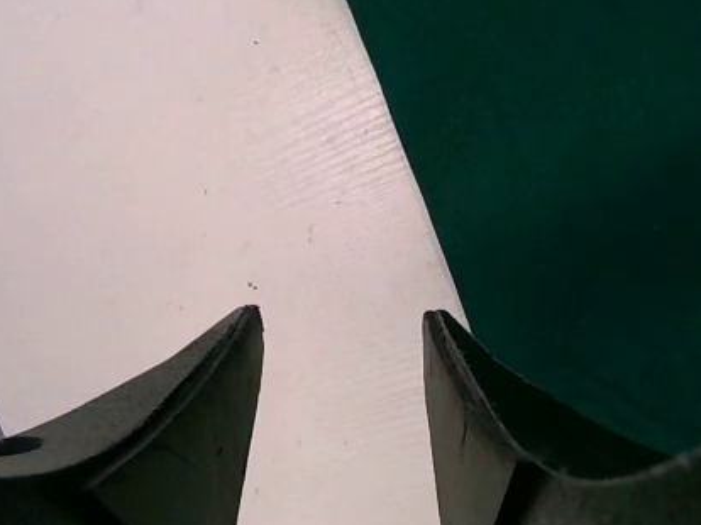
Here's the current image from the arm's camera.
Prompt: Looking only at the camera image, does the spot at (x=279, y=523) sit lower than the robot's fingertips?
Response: yes

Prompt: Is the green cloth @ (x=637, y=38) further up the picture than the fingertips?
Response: yes

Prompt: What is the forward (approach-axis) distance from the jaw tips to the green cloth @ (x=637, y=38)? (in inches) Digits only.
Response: 5.9

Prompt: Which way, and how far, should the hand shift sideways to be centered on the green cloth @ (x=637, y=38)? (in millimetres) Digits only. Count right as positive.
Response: 111

